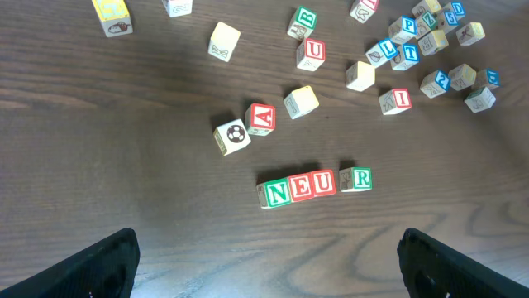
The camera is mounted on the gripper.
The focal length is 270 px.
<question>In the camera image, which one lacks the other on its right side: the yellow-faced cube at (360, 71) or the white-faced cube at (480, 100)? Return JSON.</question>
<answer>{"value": "the white-faced cube"}</answer>
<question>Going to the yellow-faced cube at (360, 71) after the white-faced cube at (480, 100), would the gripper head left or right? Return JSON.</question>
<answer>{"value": "left"}</answer>
